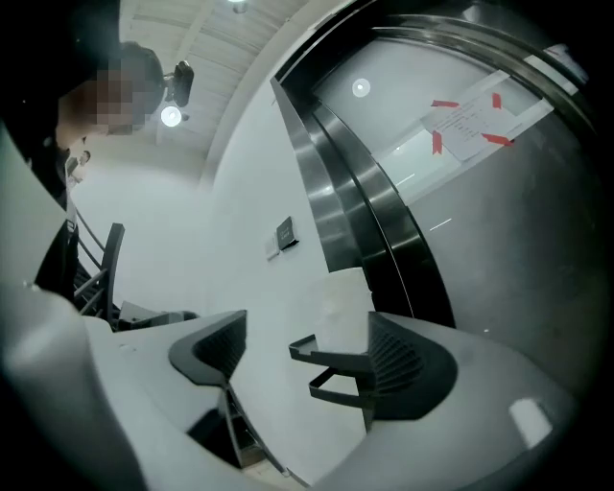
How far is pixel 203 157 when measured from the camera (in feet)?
12.128

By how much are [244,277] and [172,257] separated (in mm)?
2718

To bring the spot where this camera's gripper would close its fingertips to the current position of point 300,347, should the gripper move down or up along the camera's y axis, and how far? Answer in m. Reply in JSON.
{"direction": "down", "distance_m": 0.112}

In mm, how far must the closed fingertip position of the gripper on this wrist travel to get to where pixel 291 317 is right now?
367

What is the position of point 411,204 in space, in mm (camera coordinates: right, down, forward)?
(311, -118, 371)

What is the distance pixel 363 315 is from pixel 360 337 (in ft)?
0.085

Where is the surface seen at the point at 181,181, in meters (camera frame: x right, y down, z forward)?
(-3.323, -1.665, 2.982)

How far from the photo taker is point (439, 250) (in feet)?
0.997

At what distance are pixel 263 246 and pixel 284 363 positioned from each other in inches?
18.21

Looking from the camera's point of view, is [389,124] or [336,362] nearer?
[336,362]

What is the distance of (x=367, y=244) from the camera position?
445 millimetres

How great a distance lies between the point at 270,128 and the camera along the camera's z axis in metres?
0.843

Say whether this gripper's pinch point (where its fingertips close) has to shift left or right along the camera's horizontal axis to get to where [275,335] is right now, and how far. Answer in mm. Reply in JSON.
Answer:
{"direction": "left", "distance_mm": 105}

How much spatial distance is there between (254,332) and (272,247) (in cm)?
41.6

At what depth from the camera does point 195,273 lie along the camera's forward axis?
2.388m

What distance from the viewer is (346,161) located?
0.543 meters

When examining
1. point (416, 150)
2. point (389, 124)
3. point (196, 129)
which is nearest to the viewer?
point (416, 150)

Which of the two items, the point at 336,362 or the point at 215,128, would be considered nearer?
the point at 336,362

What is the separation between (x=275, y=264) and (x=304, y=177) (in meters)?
0.313

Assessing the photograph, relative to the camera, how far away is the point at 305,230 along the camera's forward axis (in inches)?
16.85

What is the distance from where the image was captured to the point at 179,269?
7.337 feet

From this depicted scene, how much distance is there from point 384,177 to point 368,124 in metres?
0.304

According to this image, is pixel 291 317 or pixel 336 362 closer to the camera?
pixel 336 362

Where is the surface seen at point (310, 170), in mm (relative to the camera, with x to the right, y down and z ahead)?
(10, -200, 368)

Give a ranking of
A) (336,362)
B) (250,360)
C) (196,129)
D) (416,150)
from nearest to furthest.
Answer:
(336,362) → (416,150) → (250,360) → (196,129)

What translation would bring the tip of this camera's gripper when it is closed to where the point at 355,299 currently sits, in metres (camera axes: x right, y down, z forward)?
(0.068, 0.016, 0.063)

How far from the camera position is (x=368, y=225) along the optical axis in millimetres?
451
